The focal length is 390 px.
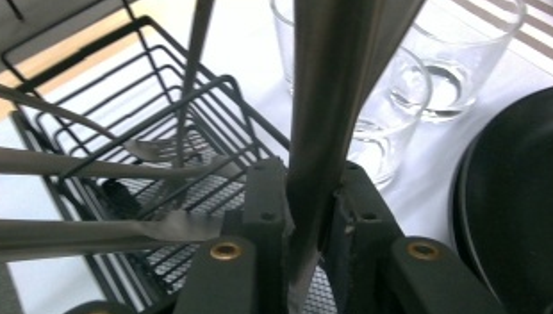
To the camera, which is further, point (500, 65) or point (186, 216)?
point (500, 65)

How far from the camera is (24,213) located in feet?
0.971

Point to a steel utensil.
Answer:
(334, 86)

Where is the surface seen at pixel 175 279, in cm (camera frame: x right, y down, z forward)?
(-6.6, 8.0, 24.8)

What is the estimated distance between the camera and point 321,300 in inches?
9.48

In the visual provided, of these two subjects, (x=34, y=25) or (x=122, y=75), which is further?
(x=34, y=25)

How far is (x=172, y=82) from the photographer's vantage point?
1.168 feet

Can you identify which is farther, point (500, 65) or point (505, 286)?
point (500, 65)

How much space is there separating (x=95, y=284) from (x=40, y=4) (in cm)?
172.6

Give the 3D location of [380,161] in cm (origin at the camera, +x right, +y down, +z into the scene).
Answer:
(7.0, 0.3, 26.3)

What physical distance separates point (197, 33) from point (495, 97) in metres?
0.254

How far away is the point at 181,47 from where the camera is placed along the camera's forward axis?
0.190 metres

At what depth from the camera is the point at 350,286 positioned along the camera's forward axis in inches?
3.06

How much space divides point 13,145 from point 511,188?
0.391 metres

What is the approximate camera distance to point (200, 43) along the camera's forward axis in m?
0.171

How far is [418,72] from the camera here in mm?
232

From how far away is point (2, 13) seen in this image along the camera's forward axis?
1.570 metres

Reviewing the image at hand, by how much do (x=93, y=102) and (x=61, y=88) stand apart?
44 mm
